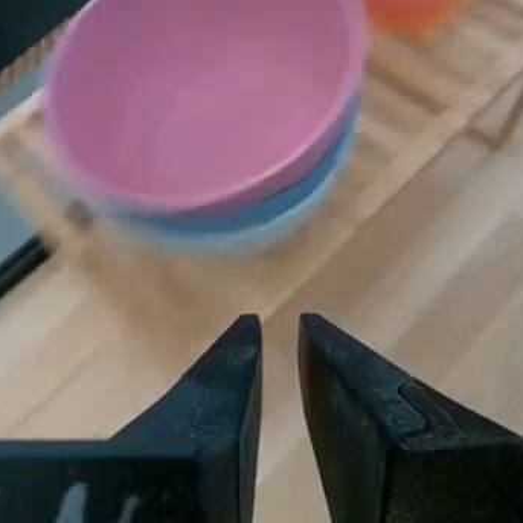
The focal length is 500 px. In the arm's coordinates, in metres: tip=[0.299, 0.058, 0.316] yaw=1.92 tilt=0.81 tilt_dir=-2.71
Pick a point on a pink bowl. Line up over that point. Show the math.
Pink bowl: pixel (206, 66)
Spot straight below the gripper: (292, 453)
Error right in the image ≈ -0.036 m
Error up in the image ≈ 0.169 m
Image right, in the arm's axes = (cos(yaw), sin(yaw)) = (cos(1.92), sin(1.92)) = (-0.342, 0.940)
Image up, in the arm's axes = (-sin(yaw), cos(yaw)) = (-0.940, -0.342)
Move = error right × image right + error up × image up = -0.036 × (-0.342, 0.940) + 0.169 × (-0.940, -0.342) = (-0.147, -0.092) m
Target = tip + move = (0.299, 0.058) + (-0.147, -0.092) = (0.152, -0.034) m
Length of the move = √((-0.147)² + (-0.092)²) = 0.173 m
Already lined up (within 0.02 m)? 0.173 ≥ 0.02, so no
